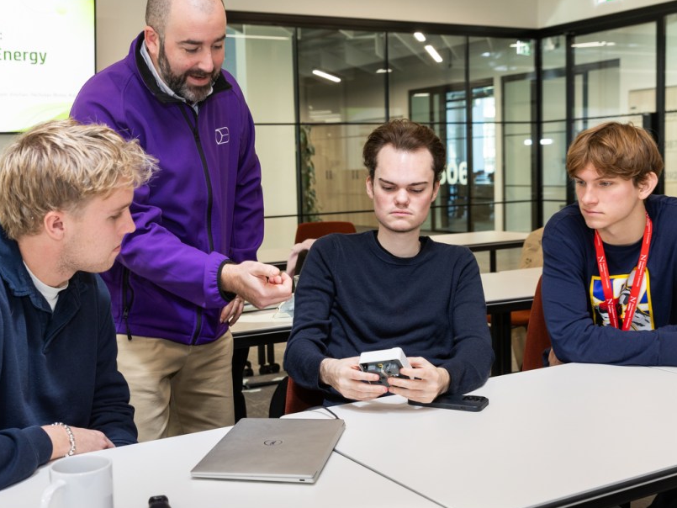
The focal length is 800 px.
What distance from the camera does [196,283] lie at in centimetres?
186

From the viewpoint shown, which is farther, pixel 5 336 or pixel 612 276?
pixel 612 276

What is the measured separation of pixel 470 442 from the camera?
146cm

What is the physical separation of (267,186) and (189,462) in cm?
556

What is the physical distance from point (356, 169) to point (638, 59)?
2.73 metres

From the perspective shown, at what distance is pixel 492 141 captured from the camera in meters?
8.04

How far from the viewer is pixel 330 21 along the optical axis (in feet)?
22.8

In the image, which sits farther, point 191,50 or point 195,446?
point 191,50

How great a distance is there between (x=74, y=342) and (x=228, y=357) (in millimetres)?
755

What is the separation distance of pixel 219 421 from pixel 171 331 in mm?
320

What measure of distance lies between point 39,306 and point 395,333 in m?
0.90

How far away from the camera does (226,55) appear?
6.50 meters

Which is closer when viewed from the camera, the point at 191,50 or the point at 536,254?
the point at 191,50

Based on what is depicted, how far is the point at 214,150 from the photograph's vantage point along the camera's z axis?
2.14 meters

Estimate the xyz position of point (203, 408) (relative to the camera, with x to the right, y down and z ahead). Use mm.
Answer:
(-370, 424, 2183)

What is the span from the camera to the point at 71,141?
1359 mm

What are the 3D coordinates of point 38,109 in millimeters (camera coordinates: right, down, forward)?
(-2152, -1034, 5624)

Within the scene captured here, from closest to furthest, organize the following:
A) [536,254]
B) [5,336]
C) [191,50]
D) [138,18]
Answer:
1. [5,336]
2. [191,50]
3. [536,254]
4. [138,18]

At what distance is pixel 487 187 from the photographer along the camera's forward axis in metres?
8.06

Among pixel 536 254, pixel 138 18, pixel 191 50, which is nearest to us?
pixel 191 50

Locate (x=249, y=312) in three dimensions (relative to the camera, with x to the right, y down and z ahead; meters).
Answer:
(-0.35, 0.23, 3.08)

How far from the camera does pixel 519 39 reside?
8.12 m

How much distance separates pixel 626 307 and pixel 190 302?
1.18 m
